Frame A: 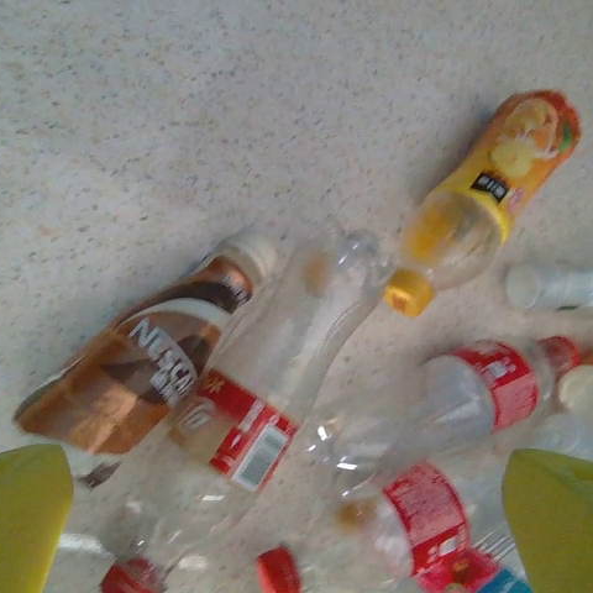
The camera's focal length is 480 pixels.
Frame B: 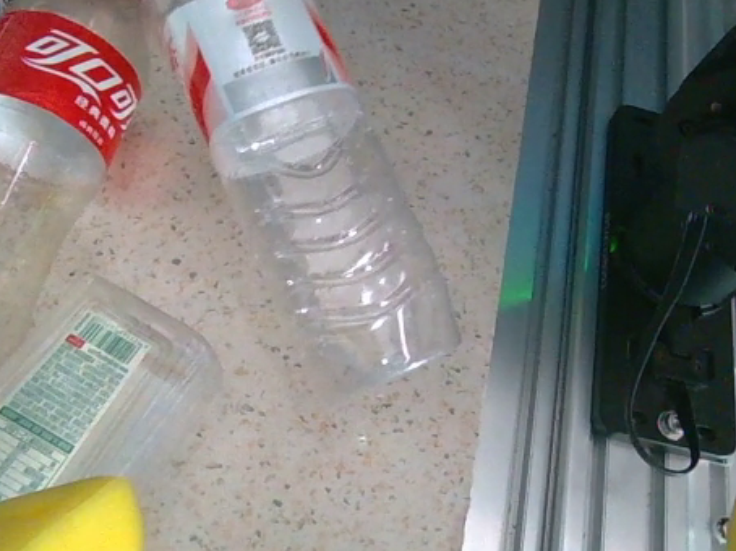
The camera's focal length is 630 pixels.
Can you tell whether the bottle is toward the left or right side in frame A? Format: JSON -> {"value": "right"}
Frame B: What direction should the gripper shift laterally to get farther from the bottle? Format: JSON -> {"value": "right"}
